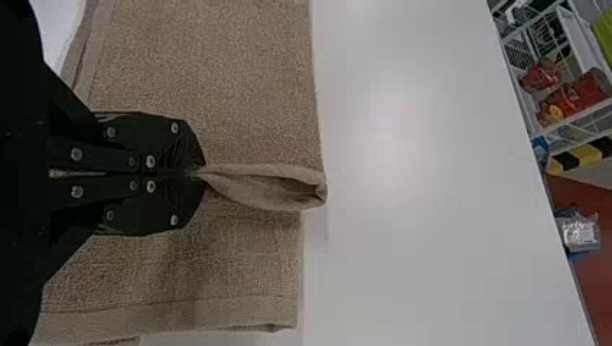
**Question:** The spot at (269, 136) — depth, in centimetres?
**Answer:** 24.1 centimetres.

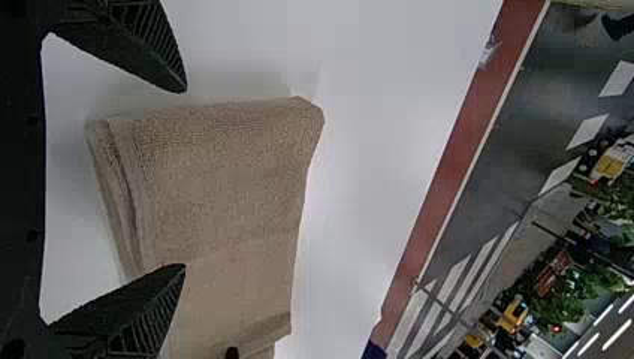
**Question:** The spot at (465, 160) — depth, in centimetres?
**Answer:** 290.3 centimetres.

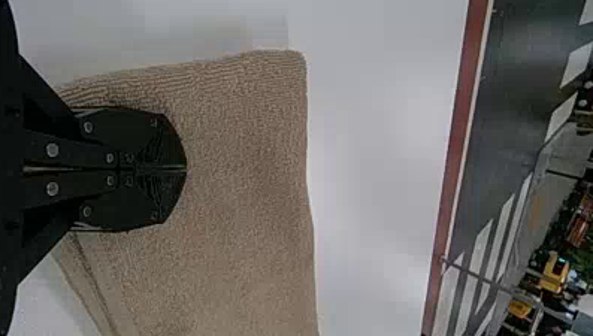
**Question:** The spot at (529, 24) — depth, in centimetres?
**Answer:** 324.5 centimetres.

